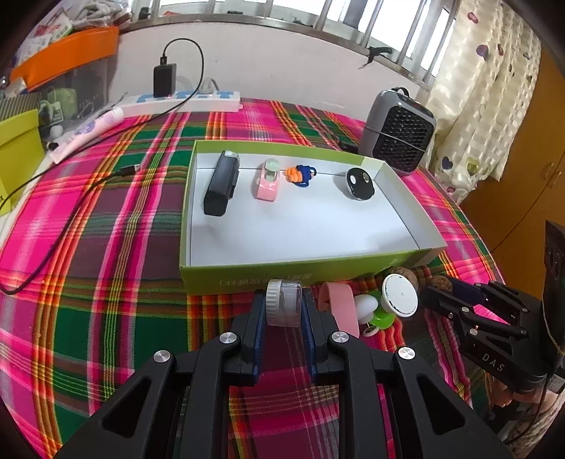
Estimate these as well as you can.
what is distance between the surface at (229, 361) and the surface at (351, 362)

4.3 cm.

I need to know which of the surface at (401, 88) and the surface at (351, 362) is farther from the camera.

The surface at (401, 88).

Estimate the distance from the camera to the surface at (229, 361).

6.8 cm.

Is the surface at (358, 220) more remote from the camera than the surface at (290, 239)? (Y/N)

Y.

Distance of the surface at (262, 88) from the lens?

45.9 cm.

